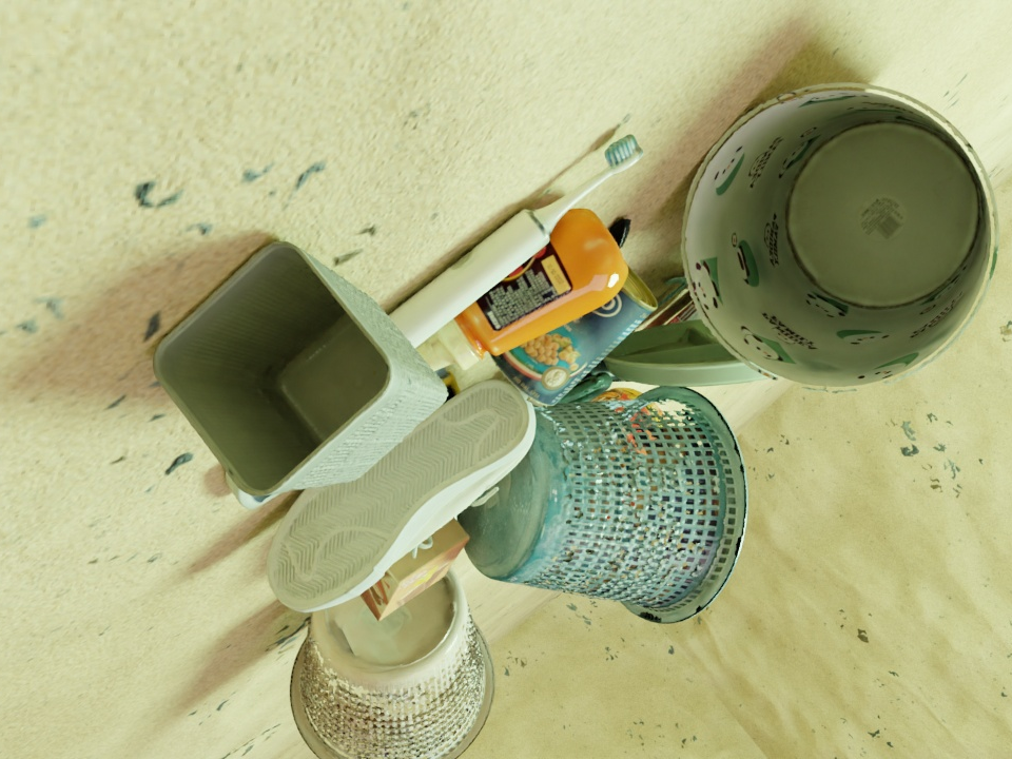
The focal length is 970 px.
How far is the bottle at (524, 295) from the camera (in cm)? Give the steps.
Edge pixels: (436, 369), (601, 219)
Actual size ≈ 14.5 cm
Size in the image = √((601 − 436)² + (369 − 219)²) = 223 px
Distance from the camera = focal length × actual size ÷ size in the image = 970 × 14.5 ÷ 223 = 63.1 cm
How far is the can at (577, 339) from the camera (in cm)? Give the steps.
Edge pixels: (516, 385), (653, 294)
Actual size ≈ 12.1 cm
Size in the image = √((653 − 516)² + (385 − 294)²) = 164 px
Distance from the camera = focal length × actual size ÷ size in the image = 970 × 12.1 ÷ 164 = 71.6 cm
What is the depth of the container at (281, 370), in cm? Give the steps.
Edge pixels: (214, 290), (369, 469)
Actual size ≈ 11.9 cm
Size in the image = √((369 − 214)² + (469 − 290)²) = 237 px
Distance from the camera = focal length × actual size ÷ size in the image = 970 × 11.9 ÷ 237 = 48.7 cm
